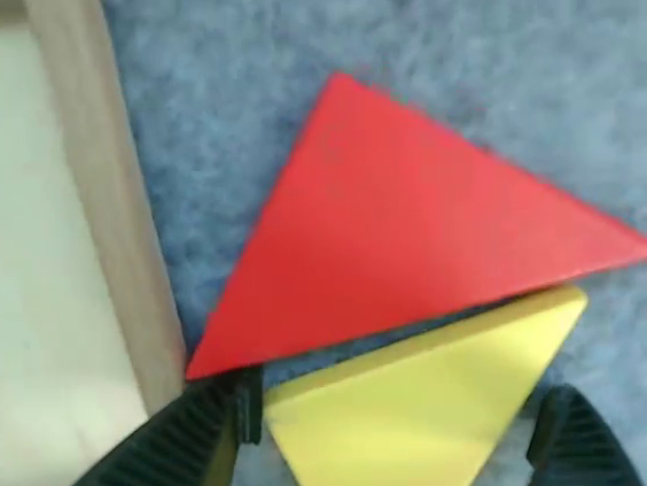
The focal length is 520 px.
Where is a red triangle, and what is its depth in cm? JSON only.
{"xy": [392, 224], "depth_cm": 9.6}
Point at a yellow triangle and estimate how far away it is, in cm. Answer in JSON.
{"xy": [386, 436], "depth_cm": 11.3}
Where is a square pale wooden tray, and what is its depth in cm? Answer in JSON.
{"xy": [48, 344], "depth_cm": 11.7}
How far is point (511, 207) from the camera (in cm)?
9.3
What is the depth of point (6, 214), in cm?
10.8
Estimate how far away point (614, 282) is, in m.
0.10
